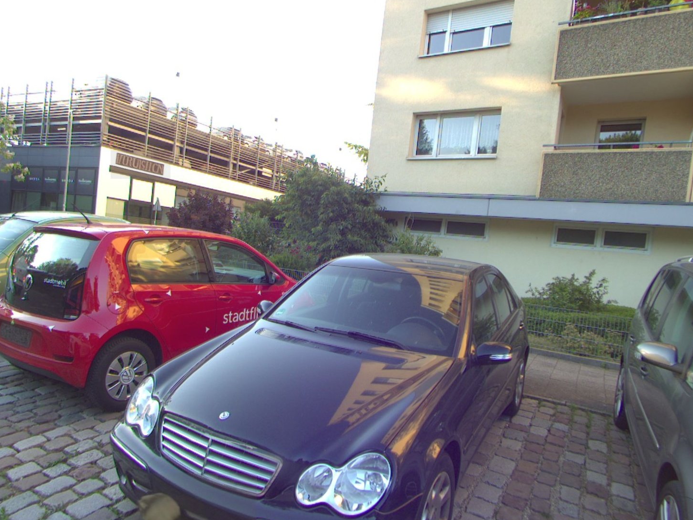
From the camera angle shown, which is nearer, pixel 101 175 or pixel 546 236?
pixel 546 236

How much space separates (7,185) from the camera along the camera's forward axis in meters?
31.6

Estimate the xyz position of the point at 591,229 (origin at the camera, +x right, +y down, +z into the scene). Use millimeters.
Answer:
(5665, -679, 11269)

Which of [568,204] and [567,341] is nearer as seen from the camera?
[567,341]

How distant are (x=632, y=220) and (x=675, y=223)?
733 millimetres

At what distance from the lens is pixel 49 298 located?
3.69 meters

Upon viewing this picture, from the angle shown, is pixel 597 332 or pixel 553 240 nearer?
pixel 597 332

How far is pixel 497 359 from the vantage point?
2899 millimetres

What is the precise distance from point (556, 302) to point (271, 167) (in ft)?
112

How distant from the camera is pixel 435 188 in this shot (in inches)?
517

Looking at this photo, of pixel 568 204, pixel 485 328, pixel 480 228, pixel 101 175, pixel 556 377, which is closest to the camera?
pixel 485 328

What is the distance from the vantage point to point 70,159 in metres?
28.3

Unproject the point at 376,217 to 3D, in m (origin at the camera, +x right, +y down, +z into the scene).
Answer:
(0.78, -1.08, 12.63)

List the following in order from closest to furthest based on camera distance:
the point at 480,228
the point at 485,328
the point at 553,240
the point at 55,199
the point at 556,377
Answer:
the point at 485,328
the point at 556,377
the point at 553,240
the point at 480,228
the point at 55,199

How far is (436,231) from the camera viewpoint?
13.3 meters

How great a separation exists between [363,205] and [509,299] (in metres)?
9.15

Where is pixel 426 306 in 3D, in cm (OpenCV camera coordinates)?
(82, 46, 490)

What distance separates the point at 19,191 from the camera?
3063cm

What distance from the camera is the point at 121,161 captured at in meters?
28.3

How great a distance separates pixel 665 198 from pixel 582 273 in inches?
86.8

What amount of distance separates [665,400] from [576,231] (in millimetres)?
9523

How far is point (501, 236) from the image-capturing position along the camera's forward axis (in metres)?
12.3

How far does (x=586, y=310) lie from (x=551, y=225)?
2.88 meters
